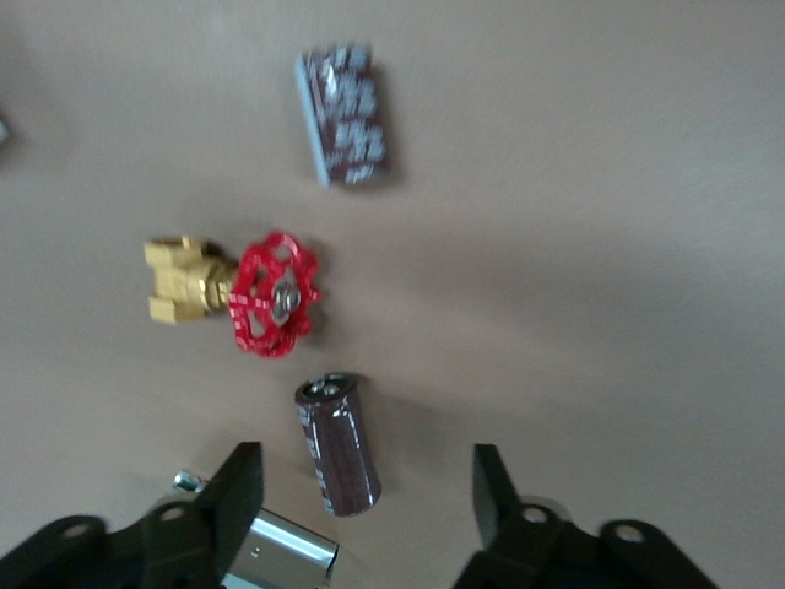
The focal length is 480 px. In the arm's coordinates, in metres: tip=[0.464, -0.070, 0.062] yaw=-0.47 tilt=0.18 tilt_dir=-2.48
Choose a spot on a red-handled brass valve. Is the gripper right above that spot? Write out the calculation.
Red-handled brass valve: pixel (245, 296)
Going straight down, the gripper lands at: (386, 390)
Gap right in the picture ≈ -0.046 m
Gap up in the picture ≈ 0.060 m
Picture right, in the arm's axes = (cos(yaw), sin(yaw)) = (cos(-0.47), sin(-0.47)) = (0.892, -0.453)
Picture up, in the arm's axes = (-sin(yaw), cos(yaw)) = (0.453, 0.892)
Move = gap right × picture right + gap up × picture up = -0.046 × (0.892, -0.453) + 0.060 × (0.453, 0.892) = (-0.014, 0.074) m
Goal = tip + move = (0.464, -0.070) + (-0.014, 0.074) = (0.450, 0.004) m
Distance to move = √((-0.014)² + 0.074²) = 0.075 m
Lined up (within 0.02 m)? 0.075 ≥ 0.02, so no
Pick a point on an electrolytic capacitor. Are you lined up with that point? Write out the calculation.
Electrolytic capacitor: pixel (337, 443)
Going straight down, the gripper lands at: (386, 390)
Gap right in the picture ≈ -0.020 m
Gap up in the picture ≈ -0.016 m
Picture right, in the arm's axes = (cos(yaw), sin(yaw)) = (cos(-0.47), sin(-0.47)) = (0.892, -0.453)
Picture up, in the arm's axes = (-sin(yaw), cos(yaw)) = (0.453, 0.892)
Move = gap right × picture right + gap up × picture up = -0.020 × (0.892, -0.453) + (-0.016) × (0.453, 0.892) = (-0.025, -0.005) m
Goal = tip + move = (0.464, -0.070) + (-0.025, -0.005) = (0.439, -0.075) m
Distance to move = √((-0.025)² + (-0.005)²) = 0.025 m
Lined up (within 0.02 m)? 0.025 ≥ 0.02, so no
